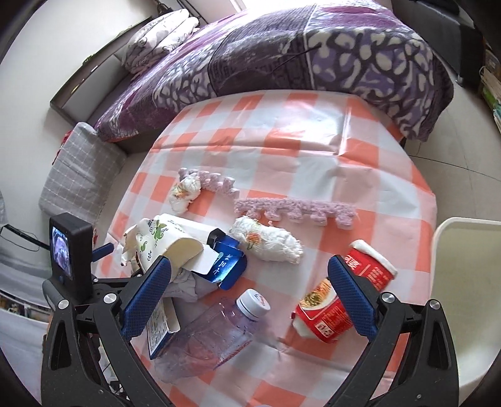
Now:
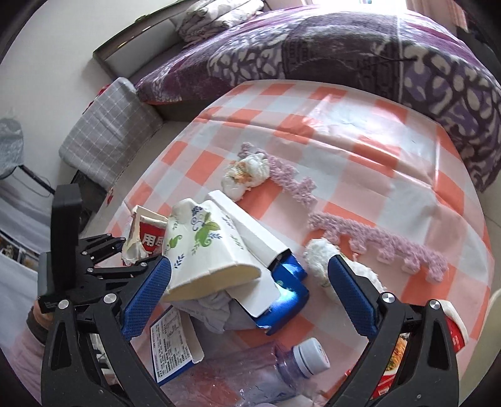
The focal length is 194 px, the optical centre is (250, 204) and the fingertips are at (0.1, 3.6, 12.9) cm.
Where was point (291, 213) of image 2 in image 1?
[224, 207]
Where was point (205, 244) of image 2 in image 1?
[160, 237]
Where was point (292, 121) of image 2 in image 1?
[219, 135]
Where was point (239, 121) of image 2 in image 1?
[181, 145]
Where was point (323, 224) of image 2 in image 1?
[245, 207]
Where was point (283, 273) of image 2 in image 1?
[223, 247]
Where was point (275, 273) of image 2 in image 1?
[217, 248]
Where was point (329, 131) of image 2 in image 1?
[246, 135]
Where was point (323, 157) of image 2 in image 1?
[242, 157]
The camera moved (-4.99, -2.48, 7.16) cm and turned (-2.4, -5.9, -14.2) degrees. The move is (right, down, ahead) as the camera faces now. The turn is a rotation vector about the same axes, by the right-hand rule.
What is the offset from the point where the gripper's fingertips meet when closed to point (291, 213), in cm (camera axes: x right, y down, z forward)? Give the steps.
Same point in image 1: (224, 207)
Lens distortion: small
With the camera's turn undone = (224, 207) rotated by (2.4, 5.9, 14.2) degrees = (245, 195)
Shift in x = 245 − 291 = -46 px
Pixels from centre = 245 − 250 = -5 px
Depth = (focal length × move right − pixels from centre × move ahead) ÷ shift = (194 × (-4.99) − (-5) × 7.16) ÷ (-46) = (-968.06 − (-35.8)) ÷ (-46) = -932.26 ÷ (-46) = 20.3 cm
Right of the camera = (x − centre x) × depth ÷ focal length = (291 − 250) × 20.3 ÷ 194 = 4.3 cm
Down from the camera = (y − centre y) × depth ÷ focal length = (213 − 204) × 20.3 ÷ 194 = 0.9 cm
From the fingertips = (right, down, depth) − fingertips = (4.3, 0.9, 20.3) − (0.1, 3.6, 12.9) = (4.2, -2.7, 7.4) cm
Between the fingers? no
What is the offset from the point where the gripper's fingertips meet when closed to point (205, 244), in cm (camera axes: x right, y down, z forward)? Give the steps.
Same point in image 1: (160, 237)
Lens distortion: small
With the camera's turn undone = (160, 237) rotated by (2.4, 5.9, 14.2) degrees = (179, 208)
Shift in y = 208 − 244 = -36 px
Pixels from centre = 208 − 204 = 4 px
Depth = (focal length × move down − pixels from centre × move ahead) ÷ shift = (194 × (-2.48) − 4 × 7.16) ÷ (-36) = (-481.12 − 28.64) ÷ (-36) = -509.76 ÷ (-36) = 14.2 cm
Right of the camera ≈ -3.4 cm
Down from the camera ≈ 3.1 cm
From the fingertips = (right, down, depth) − fingertips = (-3.4, 3.1, 14.2) − (0.1, 3.6, 12.9) = (-3.5, -0.5, 1.3) cm
Between the fingers? maybe
